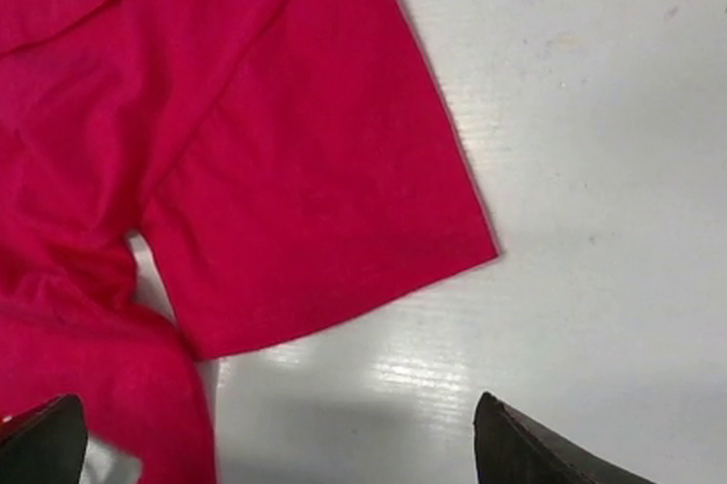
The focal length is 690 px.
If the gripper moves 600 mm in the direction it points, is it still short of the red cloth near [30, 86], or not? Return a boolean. False
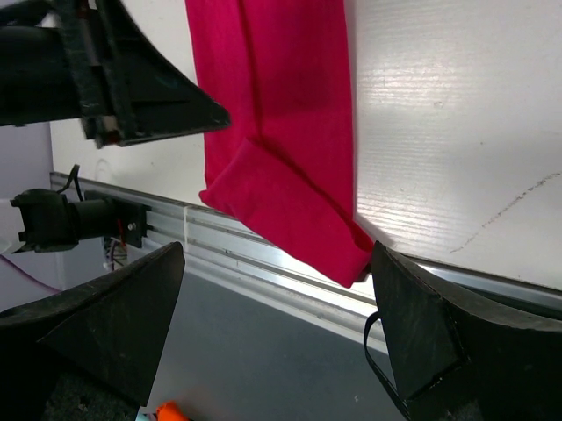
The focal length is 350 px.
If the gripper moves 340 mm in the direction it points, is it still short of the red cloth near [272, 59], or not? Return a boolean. False
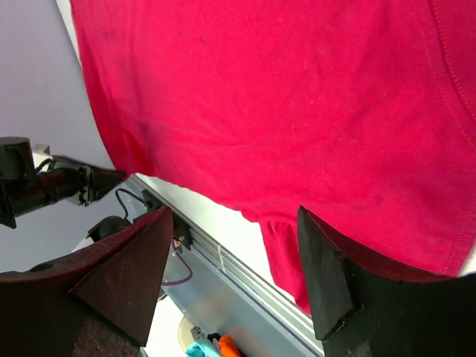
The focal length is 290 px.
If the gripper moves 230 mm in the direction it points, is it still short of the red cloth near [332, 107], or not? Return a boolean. False
